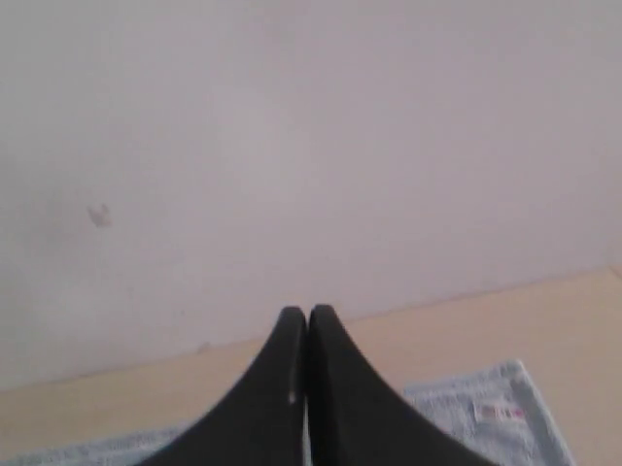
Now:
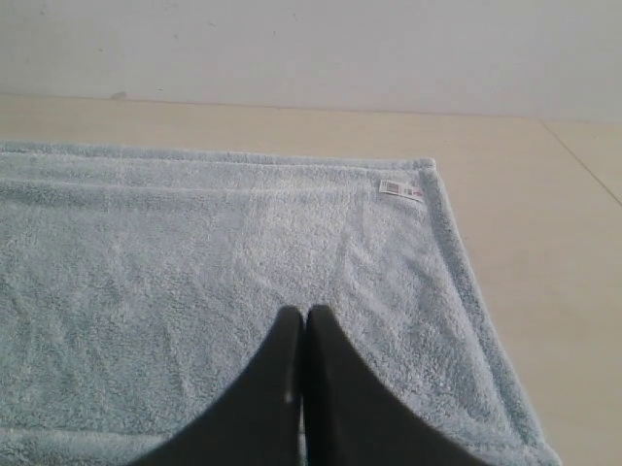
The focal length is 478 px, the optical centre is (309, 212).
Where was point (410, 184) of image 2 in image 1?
[505, 400]
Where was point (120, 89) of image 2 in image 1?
[206, 345]
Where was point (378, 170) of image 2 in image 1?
[467, 388]
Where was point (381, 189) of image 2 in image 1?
[477, 417]
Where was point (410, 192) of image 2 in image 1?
[508, 413]
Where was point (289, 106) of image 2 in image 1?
[359, 322]
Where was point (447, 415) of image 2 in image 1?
out of view
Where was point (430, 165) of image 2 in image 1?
[518, 368]
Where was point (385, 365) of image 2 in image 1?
out of view
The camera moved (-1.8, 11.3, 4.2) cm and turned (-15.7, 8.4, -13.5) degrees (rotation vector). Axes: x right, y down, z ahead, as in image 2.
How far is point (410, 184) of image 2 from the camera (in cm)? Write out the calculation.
Match in image 1: (505, 400)
Lens distortion: small
Corrected for the turn = (505, 400) rotated by (15.7, -8.4, 13.5) degrees = (388, 284)
Shift in y = 284 - 184 = 100 px
Pixels from centre = 284 - 212 = 72 px
Depth = (focal length * move down - pixels from centre * move ahead) / shift = (478 * 11.3 - 72 * 4.2) / 100 = (5401.4 - 302.4) / 100 = 5099 / 100 = 51.0 cm
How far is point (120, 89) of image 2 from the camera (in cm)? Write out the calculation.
Match in image 1: (206, 345)
Lens distortion: small
Corrected for the turn = (206, 345) rotated by (15.7, -8.4, 13.5) degrees = (121, 178)
Shift in y = 178 - 89 = 89 px
Pixels from centre = 178 - 212 = -34 px
Depth = (focal length * move down - pixels from centre * move ahead) / shift = (478 * 11.3 - (-34) * 4.2) / 89 = (5401.4 - (-142.8)) / 89 = 5544.2 / 89 = 62.3 cm
